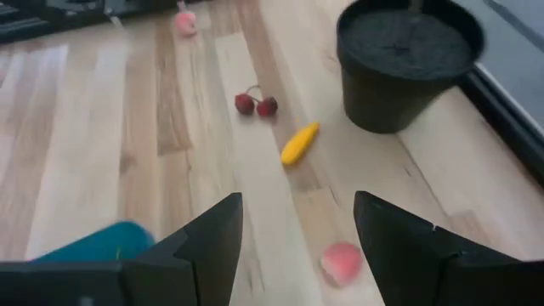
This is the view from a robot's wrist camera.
How big is the depth gap between pixel x=12, y=145 and pixel x=255, y=190? Give it in cm. Answer: 5.3 cm
Judging from the image, how far is pixel x=255, y=190 from pixel x=342, y=214? Give it in cm. Answer: 8.8 cm
What's the camera's distance to pixel x=264, y=172? Give it in cm. Answer: 28.9 cm
At what distance from the camera does pixel x=342, y=214 appear? Give it in cm. Answer: 26.1 cm
Let me know the depth of pixel x=19, y=167. Give it in cm. Answer: 31.5 cm
Guess how far pixel x=374, y=73 is from the lens. Give it in cm. Answer: 22.0 cm
From where this photo was taken, how far away is pixel x=4, y=173? Give it in cm. Answer: 31.2 cm
I'm wondering how far pixel x=19, y=167 is from pixel x=12, y=145. Give it in cm. Answer: 3.9 cm
